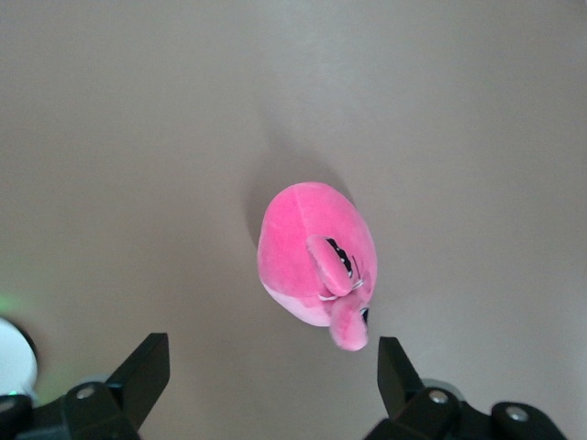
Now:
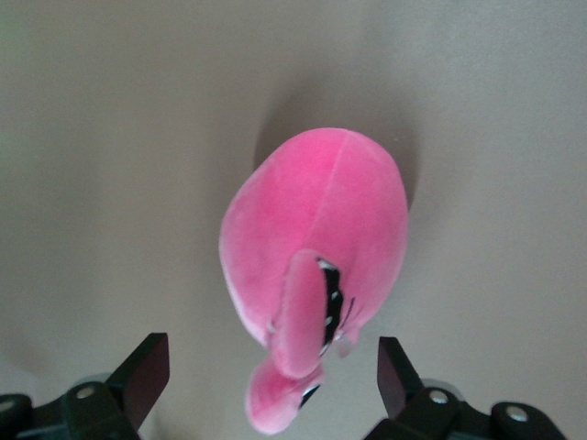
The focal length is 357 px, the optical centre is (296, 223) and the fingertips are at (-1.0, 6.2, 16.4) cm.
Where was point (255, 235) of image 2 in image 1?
[283, 257]
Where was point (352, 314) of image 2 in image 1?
[359, 265]
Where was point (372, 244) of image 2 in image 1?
[342, 223]
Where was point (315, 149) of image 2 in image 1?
[284, 201]
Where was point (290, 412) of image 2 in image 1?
[361, 325]
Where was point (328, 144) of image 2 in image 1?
[288, 195]
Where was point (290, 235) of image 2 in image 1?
[300, 243]
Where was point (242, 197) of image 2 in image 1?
[263, 251]
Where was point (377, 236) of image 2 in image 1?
[341, 218]
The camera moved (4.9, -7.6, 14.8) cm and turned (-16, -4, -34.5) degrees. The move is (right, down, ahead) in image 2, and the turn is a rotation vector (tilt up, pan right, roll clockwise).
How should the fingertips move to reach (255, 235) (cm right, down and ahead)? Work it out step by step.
In image 1: (283, 257)
Lens distortion: small
Without the rotation = (283, 257) rotated by (16, 4, 34.5) degrees = (319, 156)
Parallax in y = 156 - 235 = -79 px
Pixels from centre = 156 - 223 = -67 px
Depth = (focal length * move down - pixels from centre * move ahead) / parallax = (357 * (-7.6) - (-67) * 14.8) / (-79) = (-2713.2 - (-991.6)) / (-79) = -1721.6 / (-79) = 21.8 cm
Right of the camera = (x - centre x) * depth / focal length = (255 - 296) * 21.8 / 357 = -2.5 cm
Down from the camera = (y - centre y) * depth / focal length = (235 - 223) * 21.8 / 357 = 0.7 cm
From the fingertips = (right, down, depth) - fingertips = (-2.5, 0.7, 21.8) - (-1.0, 6.2, 16.4) = (-1.5, -5.5, 5.4) cm
Between the fingers? no
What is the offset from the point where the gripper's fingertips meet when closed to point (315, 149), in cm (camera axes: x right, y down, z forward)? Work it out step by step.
In image 1: (284, 201)
Lens distortion: small
Without the rotation = (284, 201) rotated by (16, 4, 34.5) degrees = (354, 107)
Parallax in y = 107 - 149 = -42 px
Pixels from centre = 107 - 223 = -116 px
Depth = (focal length * move down - pixels from centre * move ahead) / parallax = (357 * (-7.6) - (-116) * 14.8) / (-42) = (-2713.2 - (-1716.8)) / (-42) = -996.4 / (-42) = 23.7 cm
Right of the camera = (x - centre x) * depth / focal length = (315 - 296) * 23.7 / 357 = 1.3 cm
Down from the camera = (y - centre y) * depth / focal length = (149 - 223) * 23.7 / 357 = -4.9 cm
From the fingertips = (right, down, depth) - fingertips = (1.3, -4.9, 23.7) - (-1.0, 6.2, 16.4) = (2.3, -11.1, 7.3) cm
Between the fingers? no
